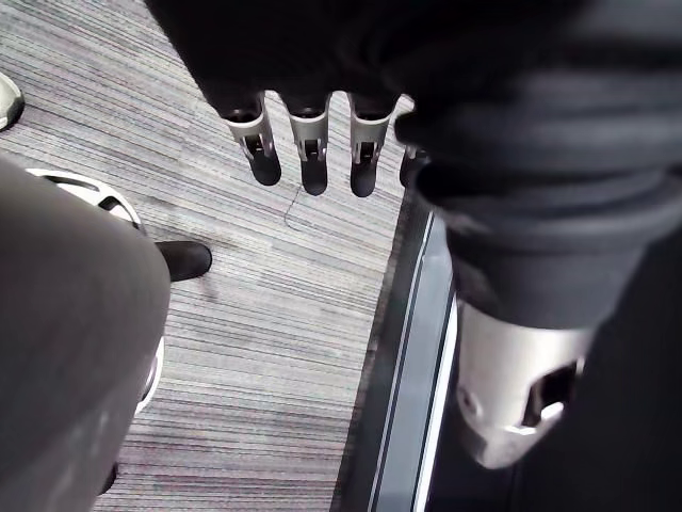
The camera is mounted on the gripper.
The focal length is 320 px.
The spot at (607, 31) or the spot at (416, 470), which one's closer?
the spot at (607, 31)
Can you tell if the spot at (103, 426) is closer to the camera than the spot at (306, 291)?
yes
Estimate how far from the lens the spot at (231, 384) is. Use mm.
approximately 559 mm
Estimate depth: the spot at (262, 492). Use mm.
approximately 563 mm
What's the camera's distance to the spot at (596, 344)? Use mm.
approximately 598 mm
